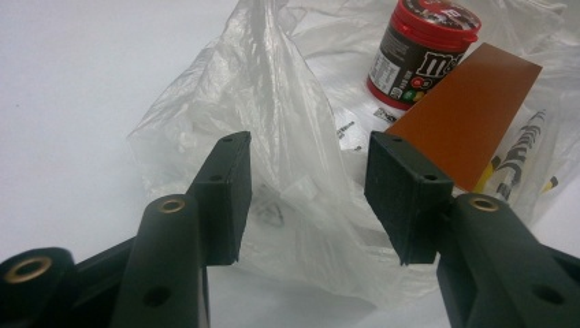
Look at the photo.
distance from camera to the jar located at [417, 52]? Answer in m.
0.222

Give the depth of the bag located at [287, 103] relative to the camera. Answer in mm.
127

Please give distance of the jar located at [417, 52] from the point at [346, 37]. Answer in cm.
9.5

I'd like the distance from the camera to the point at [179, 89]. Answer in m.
0.180

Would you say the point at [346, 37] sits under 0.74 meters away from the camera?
Yes.

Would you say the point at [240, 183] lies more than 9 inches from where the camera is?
No.

